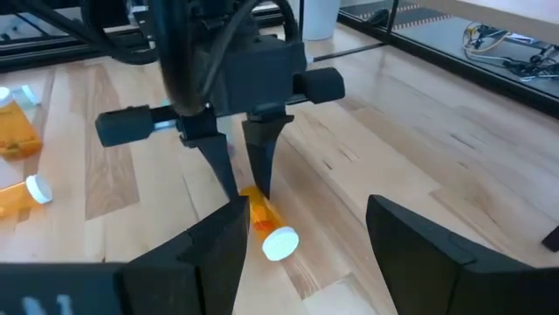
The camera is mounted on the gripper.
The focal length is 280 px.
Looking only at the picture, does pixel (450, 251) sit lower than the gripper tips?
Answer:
Yes.
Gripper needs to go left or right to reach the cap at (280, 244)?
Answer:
It's left for the cap at (280, 244).
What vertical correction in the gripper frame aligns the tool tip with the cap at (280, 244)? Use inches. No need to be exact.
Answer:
Move the gripper 3 in down.
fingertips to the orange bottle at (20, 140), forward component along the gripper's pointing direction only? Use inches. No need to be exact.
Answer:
8 in in the pointing direction.
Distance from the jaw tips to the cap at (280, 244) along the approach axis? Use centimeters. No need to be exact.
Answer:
7 cm or so.
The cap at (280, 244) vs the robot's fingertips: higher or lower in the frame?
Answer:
In the frame, the cap at (280, 244) appears lower than the robot's fingertips.
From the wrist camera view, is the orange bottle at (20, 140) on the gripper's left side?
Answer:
Yes
